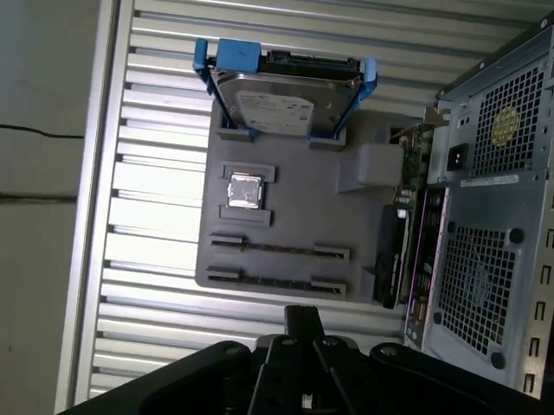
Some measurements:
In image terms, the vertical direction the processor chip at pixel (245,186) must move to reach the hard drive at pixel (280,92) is up.
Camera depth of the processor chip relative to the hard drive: farther.
